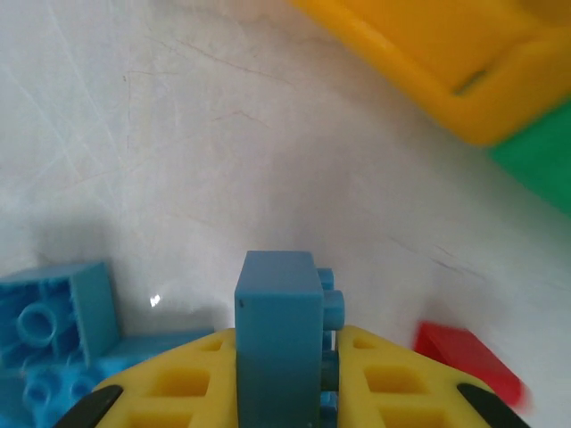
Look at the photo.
Prompt: Guess how far the blue lego seen at (277,303) is from the lens.
Response: 0.074 m.

Prompt: Based on this photo, what's the distance between the spot at pixel (356,398) and the blue lego seen at (277,303)?
Response: 0.023 m.

Prompt: Camera distance of the spot at pixel (22,161)?
Response: 0.131 m.

Prompt: Between the spot at pixel (185,143) and the spot at pixel (292,303), which is nearer the lens?
Response: The spot at pixel (292,303).

Prompt: What distance is the spot at pixel (290,146) from the camera at?
Response: 0.124 m.

Prompt: What is the distance between the camera and the spot at pixel (206,198)?
Response: 0.128 m.

Prompt: How much distance separates the camera from the spot at pixel (143,75)?
Response: 0.124 m.

Prompt: For this image, determine the depth of the spot at pixel (356,398).
Response: 0.063 m.

